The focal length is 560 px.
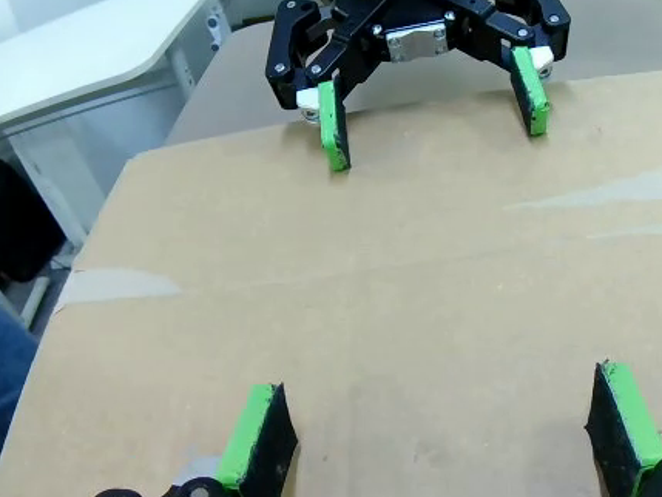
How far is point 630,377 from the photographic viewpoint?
0.376 ft

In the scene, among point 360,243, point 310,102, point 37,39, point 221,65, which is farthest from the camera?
point 37,39

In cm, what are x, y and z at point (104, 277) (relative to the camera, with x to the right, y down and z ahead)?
(-10.1, 1.3, 23.5)

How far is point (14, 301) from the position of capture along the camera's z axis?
1846 mm

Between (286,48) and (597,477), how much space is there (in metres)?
0.235

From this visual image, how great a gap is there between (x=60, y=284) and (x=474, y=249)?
1.943 metres

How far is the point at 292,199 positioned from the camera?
0.250m

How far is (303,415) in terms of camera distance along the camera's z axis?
157 millimetres

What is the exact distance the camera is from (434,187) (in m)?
0.232

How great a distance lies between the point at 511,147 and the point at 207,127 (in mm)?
367

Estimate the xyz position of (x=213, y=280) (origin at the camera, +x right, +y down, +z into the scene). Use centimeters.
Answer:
(-4.5, 1.2, 21.3)

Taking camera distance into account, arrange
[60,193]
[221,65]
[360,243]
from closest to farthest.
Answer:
[360,243], [221,65], [60,193]

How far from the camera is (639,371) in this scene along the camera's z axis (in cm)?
13.7

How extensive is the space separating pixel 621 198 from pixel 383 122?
12.9cm

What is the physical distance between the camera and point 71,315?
0.727 feet

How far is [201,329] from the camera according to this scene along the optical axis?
194 mm

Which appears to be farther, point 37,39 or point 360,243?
point 37,39

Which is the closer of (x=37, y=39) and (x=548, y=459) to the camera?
(x=548, y=459)

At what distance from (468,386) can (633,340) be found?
5.1cm

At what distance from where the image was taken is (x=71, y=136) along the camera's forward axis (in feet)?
5.312

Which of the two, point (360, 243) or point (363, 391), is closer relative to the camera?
point (363, 391)

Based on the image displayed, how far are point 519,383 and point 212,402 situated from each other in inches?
3.65

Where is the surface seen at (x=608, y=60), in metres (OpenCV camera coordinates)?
(0.262, -0.178, 0.465)
